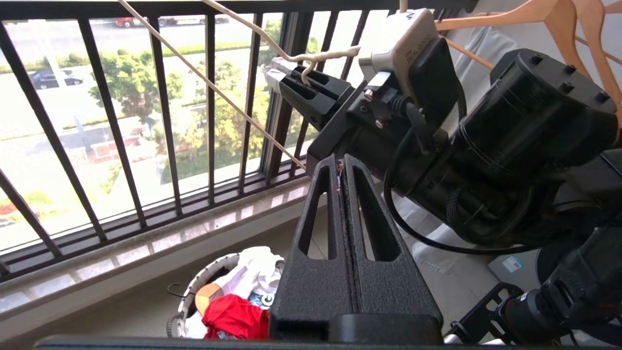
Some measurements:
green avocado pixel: Not visible.
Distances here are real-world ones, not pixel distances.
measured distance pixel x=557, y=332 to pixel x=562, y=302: 8.0cm.
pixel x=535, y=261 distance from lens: 155.0cm.
